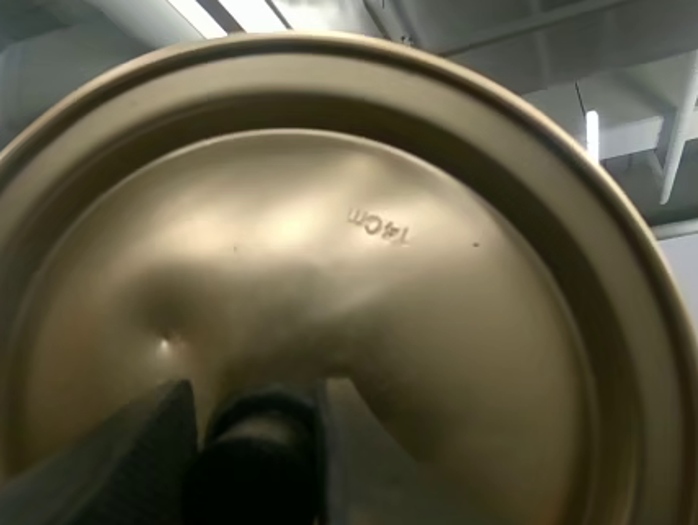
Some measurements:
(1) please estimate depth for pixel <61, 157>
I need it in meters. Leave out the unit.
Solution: 0.141
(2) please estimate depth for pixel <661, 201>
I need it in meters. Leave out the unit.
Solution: 4.355
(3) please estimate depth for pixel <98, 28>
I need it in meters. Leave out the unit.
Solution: 2.320
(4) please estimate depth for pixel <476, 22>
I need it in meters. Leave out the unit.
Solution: 2.375
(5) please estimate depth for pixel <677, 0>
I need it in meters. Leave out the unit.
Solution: 2.280
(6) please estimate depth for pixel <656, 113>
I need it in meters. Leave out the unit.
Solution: 3.328
